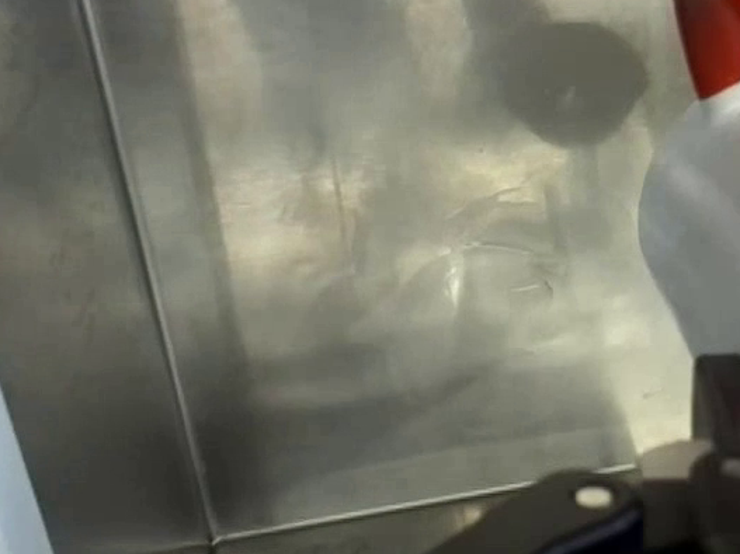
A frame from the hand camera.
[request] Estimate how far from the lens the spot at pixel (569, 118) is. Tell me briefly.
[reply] 13.4 inches, roughly.
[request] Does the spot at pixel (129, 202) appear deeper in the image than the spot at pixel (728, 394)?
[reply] yes
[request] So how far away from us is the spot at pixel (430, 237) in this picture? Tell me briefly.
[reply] About 14.0 inches.
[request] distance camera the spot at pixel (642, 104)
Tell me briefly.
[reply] Approximately 13.4 inches.
